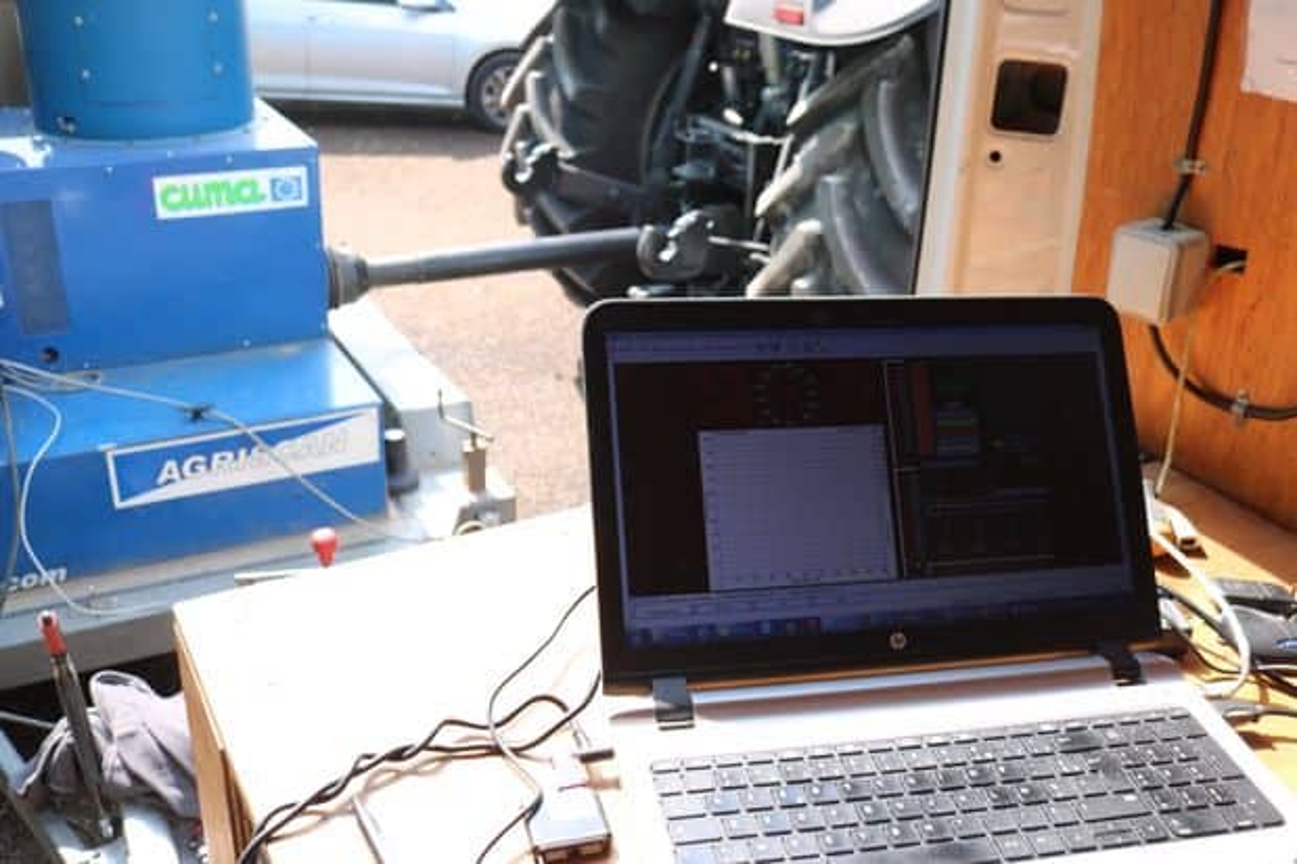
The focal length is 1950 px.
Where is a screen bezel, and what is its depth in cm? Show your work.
Position in the image: (871, 641)
Edge pixels: (590, 482), (1143, 507)
Apparent size = √((1143 - 590)² + (507 - 482)²) = 554 px
Real size ≈ 37.6 cm
Depth = focal length × real size / apparent size = 1950 × 37.6 / 554 = 132.3 cm
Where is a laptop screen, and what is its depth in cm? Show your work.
Position in the image: (860, 482)
Edge pixels: (613, 494), (1136, 482)
Apparent size = √((1136 - 613)² + (494 - 482)²) = 523 px
Real size ≈ 35.6 cm
Depth = focal length × real size / apparent size = 1950 × 35.6 / 523 = 132.7 cm
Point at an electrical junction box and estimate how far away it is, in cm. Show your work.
Position in the image: (1157, 270)
Edge pixels: (1116, 306), (1199, 231)
Apparent size = √((1199 - 1116)² + (306 - 231)²) = 112 px
Real size ≈ 9.1 cm
Depth = focal length × real size / apparent size = 1950 × 9.1 / 112 = 158.4 cm
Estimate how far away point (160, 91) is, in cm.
210.3
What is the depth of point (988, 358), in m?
1.356
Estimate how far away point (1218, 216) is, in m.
1.560
